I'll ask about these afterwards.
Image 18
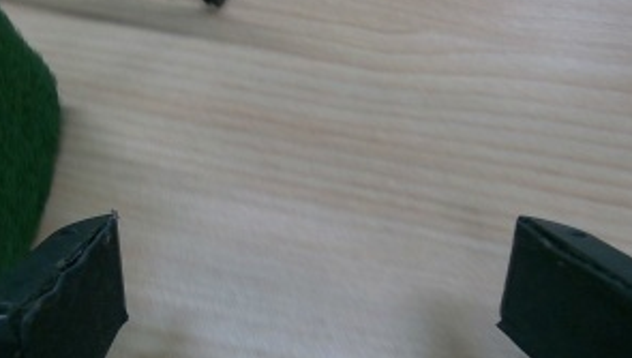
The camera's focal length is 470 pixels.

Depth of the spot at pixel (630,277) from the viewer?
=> 70 mm
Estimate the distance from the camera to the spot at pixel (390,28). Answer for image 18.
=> 169 mm
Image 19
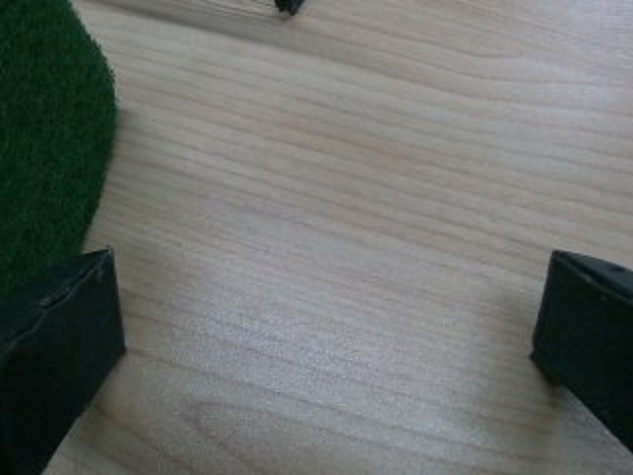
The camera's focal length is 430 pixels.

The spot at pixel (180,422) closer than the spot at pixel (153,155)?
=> Yes
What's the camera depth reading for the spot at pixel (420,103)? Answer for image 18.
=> 152 mm
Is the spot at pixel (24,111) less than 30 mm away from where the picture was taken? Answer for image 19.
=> No
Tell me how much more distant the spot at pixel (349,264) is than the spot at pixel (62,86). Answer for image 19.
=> 21 mm
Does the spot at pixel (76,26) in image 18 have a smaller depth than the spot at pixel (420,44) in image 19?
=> No
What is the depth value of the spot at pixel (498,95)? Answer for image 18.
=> 155 mm
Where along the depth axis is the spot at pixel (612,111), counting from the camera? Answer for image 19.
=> 131 mm
